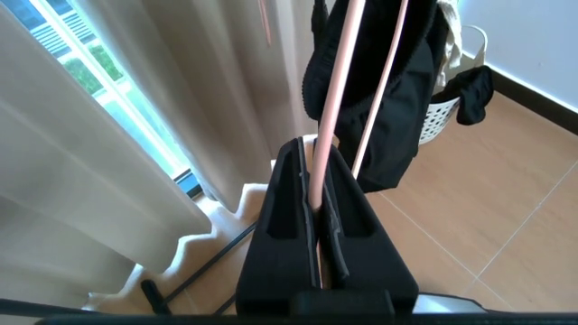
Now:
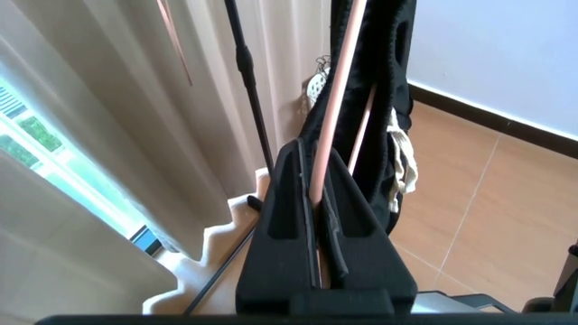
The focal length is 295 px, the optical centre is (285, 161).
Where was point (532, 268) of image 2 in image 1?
out of view
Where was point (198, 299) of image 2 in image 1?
[228, 248]
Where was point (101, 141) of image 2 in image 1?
[162, 83]
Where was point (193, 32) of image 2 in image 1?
out of view
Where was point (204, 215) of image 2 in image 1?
[246, 170]
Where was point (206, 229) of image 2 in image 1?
[245, 185]
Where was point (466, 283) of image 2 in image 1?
[503, 298]
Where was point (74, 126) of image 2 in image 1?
[139, 65]
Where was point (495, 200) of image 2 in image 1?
[562, 219]
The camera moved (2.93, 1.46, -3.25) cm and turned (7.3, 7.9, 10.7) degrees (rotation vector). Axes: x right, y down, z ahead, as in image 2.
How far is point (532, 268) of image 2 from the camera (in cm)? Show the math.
Match in image 1: out of view, so can't triangulate
Depth by eye ~ 104.2 cm
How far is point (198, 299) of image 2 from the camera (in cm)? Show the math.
Match in image 1: (228, 248)
Lens distortion: small
Corrected for the turn = (228, 248) rotated by (-7.3, -7.9, -10.7) degrees = (203, 308)
Shift in y = 308 - 299 = 9 px, too small to triangulate
Depth by eye ~ 111.2 cm
